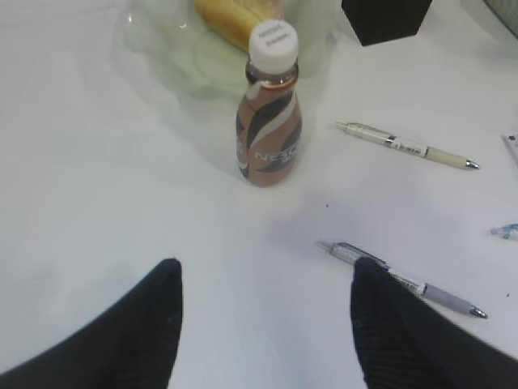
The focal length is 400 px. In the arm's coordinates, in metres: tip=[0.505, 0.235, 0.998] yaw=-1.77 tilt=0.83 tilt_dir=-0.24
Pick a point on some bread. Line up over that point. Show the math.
Bread: pixel (231, 18)
Spot straight below the gripper: (249, 345)
Gap right in the picture ~ -0.027 m
Gap up in the picture ~ 0.317 m
Picture right, in the arm's axes = (cos(yaw), sin(yaw)) = (cos(-1.77), sin(-1.77)) = (-0.198, -0.980)
Picture up, in the arm's axes = (-sin(yaw), cos(yaw)) = (0.980, -0.198)
Move = gap right * picture right + gap up * picture up = -0.027 * (-0.198, -0.980) + 0.317 * (0.980, -0.198) = (0.316, -0.036) m
New position = tip + move = (0.505, 0.235) + (0.316, -0.036) = (0.821, 0.199) m
Distance to move = sqrt(0.316**2 + (-0.036)**2) = 0.318 m
Lined up to begin with (within 0.02 m)? 0.318 >= 0.02, so no
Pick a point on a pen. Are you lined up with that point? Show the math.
Pen: pixel (421, 287)
Spot straight below the gripper: (249, 345)
Gap right in the picture ~ 0.146 m
Gap up in the picture ~ 0.049 m
Picture right, in the arm's axes = (cos(yaw), sin(yaw)) = (cos(-1.77), sin(-1.77)) = (-0.198, -0.980)
Picture up, in the arm's axes = (-sin(yaw), cos(yaw)) = (0.980, -0.198)
Move = gap right * picture right + gap up * picture up = 0.146 * (-0.198, -0.980) + 0.049 * (0.980, -0.198) = (0.019, -0.153) m
New position = tip + move = (0.505, 0.235) + (0.019, -0.153) = (0.524, 0.082) m
Distance to move = sqrt(0.019**2 + (-0.153)**2) = 0.154 m
Lined up (within 0.02 m)? 0.154 >= 0.02, so no
